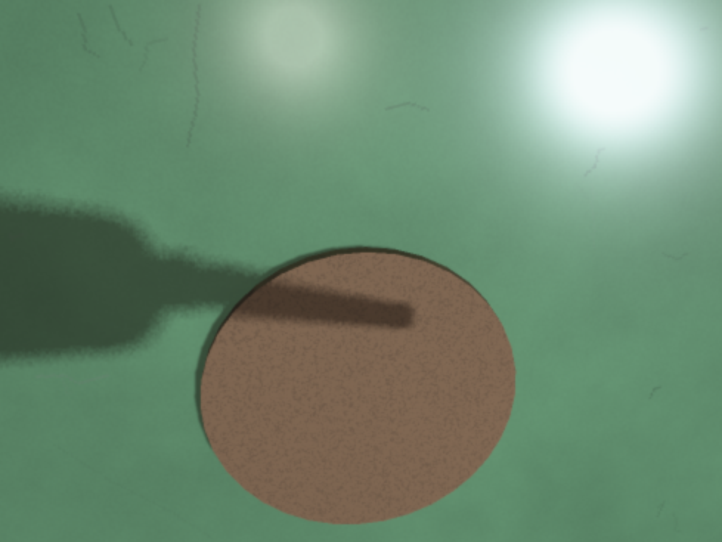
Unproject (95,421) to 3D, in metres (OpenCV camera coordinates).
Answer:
(-0.075, 0.043, 0.223)

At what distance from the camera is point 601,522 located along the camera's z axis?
0.257 meters

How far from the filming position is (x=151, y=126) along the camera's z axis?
19.3cm

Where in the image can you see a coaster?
(358, 386)

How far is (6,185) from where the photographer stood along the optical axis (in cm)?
19.5

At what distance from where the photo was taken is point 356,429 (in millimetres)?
228

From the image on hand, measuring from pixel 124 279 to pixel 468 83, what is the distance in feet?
0.335

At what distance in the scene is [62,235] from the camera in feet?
0.660

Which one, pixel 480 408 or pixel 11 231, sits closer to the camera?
pixel 11 231

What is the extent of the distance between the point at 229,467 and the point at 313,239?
0.241 ft

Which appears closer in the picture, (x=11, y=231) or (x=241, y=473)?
(x=11, y=231)

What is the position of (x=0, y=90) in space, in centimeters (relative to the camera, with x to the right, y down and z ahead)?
(-8.3, -4.2, 18.7)

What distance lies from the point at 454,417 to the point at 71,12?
14.6 centimetres

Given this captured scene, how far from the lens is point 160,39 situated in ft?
0.609

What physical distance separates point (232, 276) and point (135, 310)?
27 mm

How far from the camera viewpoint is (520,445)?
24.1cm

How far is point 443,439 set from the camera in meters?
0.232
